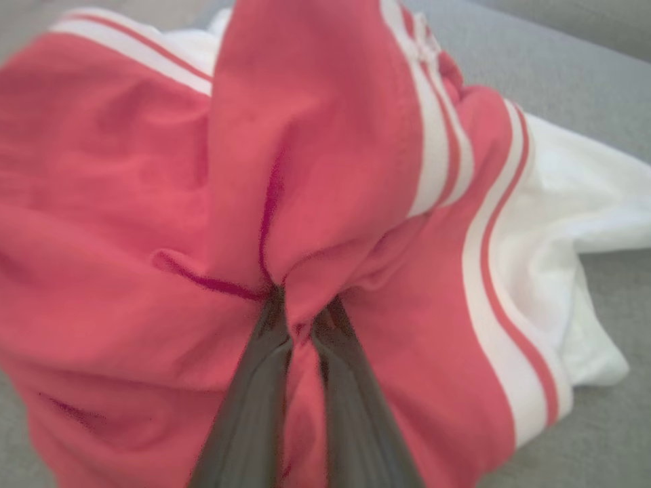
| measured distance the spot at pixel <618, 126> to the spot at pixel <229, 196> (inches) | 8.1 |
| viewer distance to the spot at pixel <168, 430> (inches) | 3.4 |
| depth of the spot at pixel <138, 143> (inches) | 4.7 |
